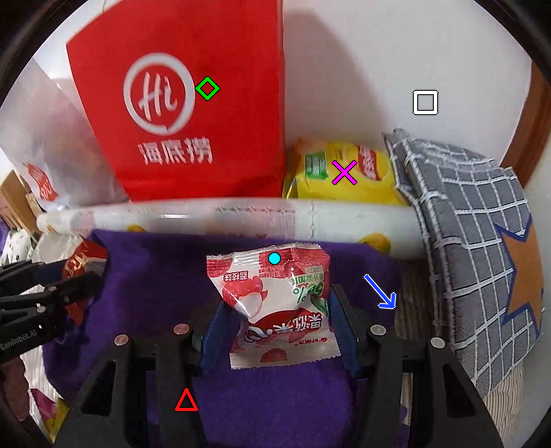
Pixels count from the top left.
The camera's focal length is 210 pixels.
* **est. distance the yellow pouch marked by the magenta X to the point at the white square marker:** 181 millimeters
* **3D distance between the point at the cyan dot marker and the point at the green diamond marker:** 142 millimeters
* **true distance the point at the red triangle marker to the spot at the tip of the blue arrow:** 169 millimeters
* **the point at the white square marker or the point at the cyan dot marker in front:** the point at the cyan dot marker
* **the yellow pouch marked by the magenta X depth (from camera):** 233 millimeters
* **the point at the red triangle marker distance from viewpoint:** 42 millimeters
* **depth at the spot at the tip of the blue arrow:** 157 millimeters
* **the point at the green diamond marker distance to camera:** 133 millimeters
